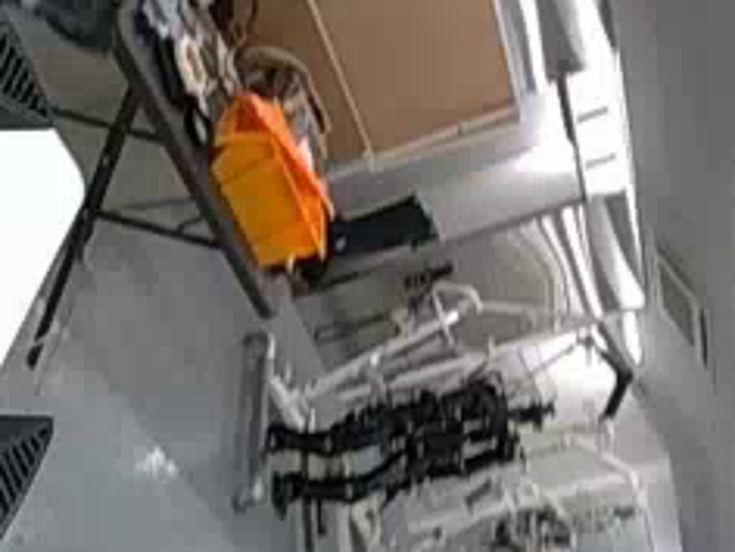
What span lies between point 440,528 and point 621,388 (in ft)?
7.30

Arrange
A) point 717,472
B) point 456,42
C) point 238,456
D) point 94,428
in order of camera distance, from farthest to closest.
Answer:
1. point 717,472
2. point 456,42
3. point 238,456
4. point 94,428

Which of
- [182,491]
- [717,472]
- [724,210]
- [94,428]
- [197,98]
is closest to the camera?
[197,98]

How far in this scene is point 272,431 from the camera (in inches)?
127.26

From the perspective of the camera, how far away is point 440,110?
12.005 ft

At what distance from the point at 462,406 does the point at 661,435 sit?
4742mm

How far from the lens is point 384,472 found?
323.9 centimetres

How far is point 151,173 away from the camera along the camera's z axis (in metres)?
2.94

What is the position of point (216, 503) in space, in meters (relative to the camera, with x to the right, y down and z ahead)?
(-0.605, 0.908, 2.648)

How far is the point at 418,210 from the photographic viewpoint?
5.40 meters

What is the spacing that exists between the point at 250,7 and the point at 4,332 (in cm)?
290.1

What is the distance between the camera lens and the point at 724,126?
3.83 m

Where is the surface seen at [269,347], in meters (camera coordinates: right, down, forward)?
(-0.525, 0.379, 3.548)

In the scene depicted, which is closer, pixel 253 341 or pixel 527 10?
pixel 253 341

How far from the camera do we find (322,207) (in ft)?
5.21

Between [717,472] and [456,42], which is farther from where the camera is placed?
[717,472]

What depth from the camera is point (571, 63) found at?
4.53 m

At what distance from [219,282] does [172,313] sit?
0.73 meters

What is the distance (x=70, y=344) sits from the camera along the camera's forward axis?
2.02 metres

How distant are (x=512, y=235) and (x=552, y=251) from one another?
0.35m

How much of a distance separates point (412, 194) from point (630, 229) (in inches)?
64.12

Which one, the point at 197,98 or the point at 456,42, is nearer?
the point at 197,98

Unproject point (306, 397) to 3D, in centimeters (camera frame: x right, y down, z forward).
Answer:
(-34.4, 67.0, 373.1)
